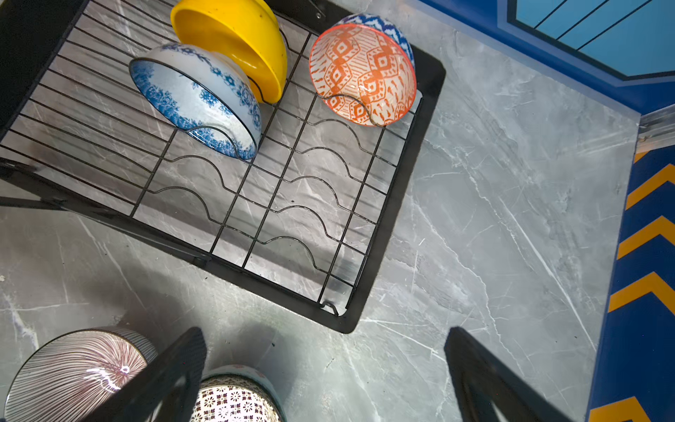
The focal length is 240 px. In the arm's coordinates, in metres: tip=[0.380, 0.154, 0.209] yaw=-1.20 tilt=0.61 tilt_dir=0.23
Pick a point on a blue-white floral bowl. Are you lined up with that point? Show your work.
Blue-white floral bowl: pixel (193, 98)
Where the gripper would land if it went straight down: (311, 271)
Offset right in the image ≈ -0.131 m
Offset up in the image ≈ 0.179 m
Image right, in the arm's axes = (cos(yaw), sin(yaw)) = (cos(-1.20), sin(-1.20)) = (0.362, -0.932)
Image up, in the arm's axes = (-sin(yaw), cos(yaw)) = (0.932, 0.362)
Move = offset right · image right + offset up · image up = -0.131 · (0.362, -0.932) + 0.179 · (0.932, 0.362) = (0.119, 0.187) m
Goal = tip + move = (0.380, 0.154) + (0.119, 0.187) = (0.499, 0.341) m
Distance to move = √(0.119² + 0.187²) = 0.222 m
Lined up (within 0.02 m)? 0.222 ≥ 0.02, so no
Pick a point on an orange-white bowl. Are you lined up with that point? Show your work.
Orange-white bowl: pixel (361, 69)
Where the gripper would land if it went straight down: (311, 271)
Offset right in the image ≈ 0.057 m
Offset up in the image ≈ 0.226 m
Image right, in the arm's axes = (cos(yaw), sin(yaw)) = (cos(-1.20), sin(-1.20)) = (0.362, -0.932)
Image up, in the arm's axes = (-sin(yaw), cos(yaw)) = (0.932, 0.362)
Move = offset right · image right + offset up · image up = 0.057 · (0.362, -0.932) + 0.226 · (0.932, 0.362) = (0.231, 0.029) m
Goal = tip + move = (0.380, 0.154) + (0.231, 0.029) = (0.611, 0.183) m
Distance to move = √(0.231² + 0.029²) = 0.233 m
Lined up (within 0.02 m)? 0.233 ≥ 0.02, so no
